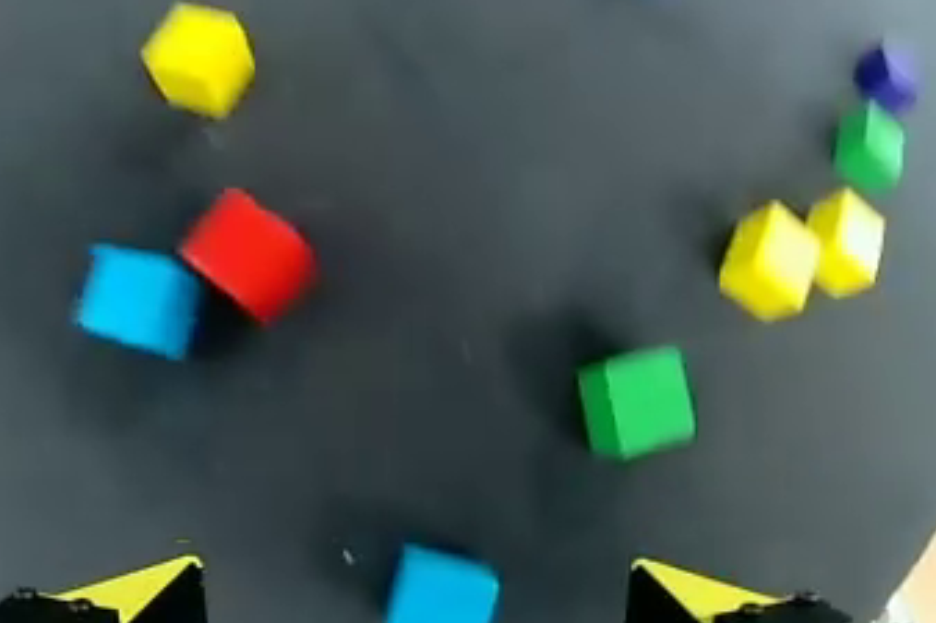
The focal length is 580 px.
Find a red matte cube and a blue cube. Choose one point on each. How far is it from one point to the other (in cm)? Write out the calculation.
Red matte cube: pixel (242, 247), depth ≈ 18.7 cm
Blue cube: pixel (447, 593), depth ≈ 17.2 cm
Difference across the image ≈ 13.0 cm
Depth difference = 18.7 − 17.2 = 1.5 cm
Total distance = √(difference across the image² + depth difference²) = √(13.0² + 1.5²) = 13.1 cm
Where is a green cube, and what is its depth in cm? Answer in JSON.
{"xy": [638, 400], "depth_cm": 18.5}
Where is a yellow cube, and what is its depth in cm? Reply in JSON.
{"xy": [200, 53], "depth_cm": 19.7}
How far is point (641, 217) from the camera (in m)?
0.227
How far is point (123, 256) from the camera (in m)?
0.184
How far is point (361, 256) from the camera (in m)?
0.218
